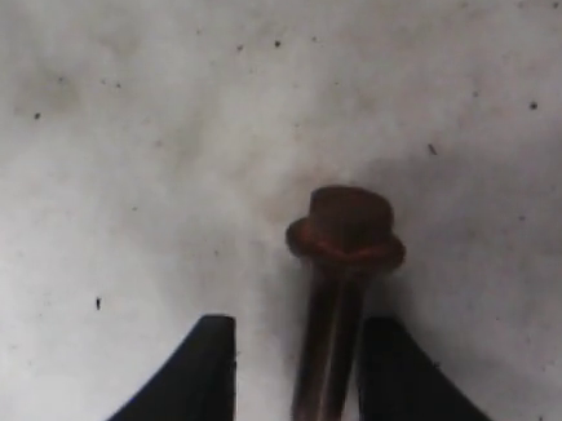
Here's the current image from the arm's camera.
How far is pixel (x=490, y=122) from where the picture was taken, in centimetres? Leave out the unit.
10
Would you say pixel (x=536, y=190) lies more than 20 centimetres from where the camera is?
nope
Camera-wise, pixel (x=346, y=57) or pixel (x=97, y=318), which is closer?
pixel (x=346, y=57)
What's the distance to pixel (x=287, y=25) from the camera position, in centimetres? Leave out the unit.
11
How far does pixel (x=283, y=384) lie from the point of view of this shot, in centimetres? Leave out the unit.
13
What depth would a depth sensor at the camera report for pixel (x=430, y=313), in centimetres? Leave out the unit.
12
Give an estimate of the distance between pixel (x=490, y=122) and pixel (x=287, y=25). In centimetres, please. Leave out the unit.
4
